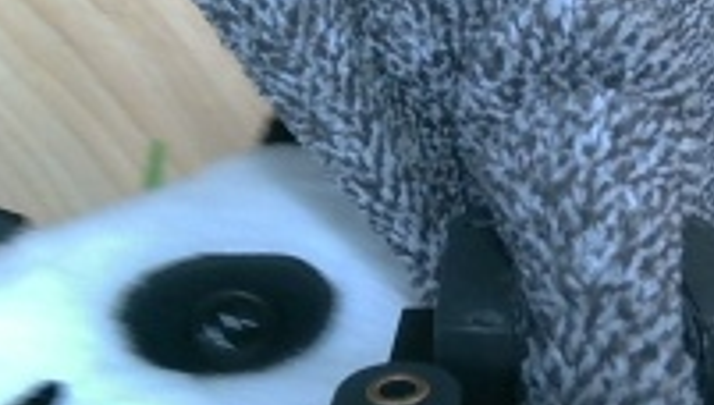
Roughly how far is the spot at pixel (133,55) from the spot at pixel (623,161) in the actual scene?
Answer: 18.8 cm
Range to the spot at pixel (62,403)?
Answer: 11.7 cm
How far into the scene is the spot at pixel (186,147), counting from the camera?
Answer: 22.7 cm
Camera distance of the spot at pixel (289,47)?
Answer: 11.4 cm
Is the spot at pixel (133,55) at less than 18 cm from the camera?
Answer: no
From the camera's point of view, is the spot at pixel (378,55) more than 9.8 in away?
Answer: no
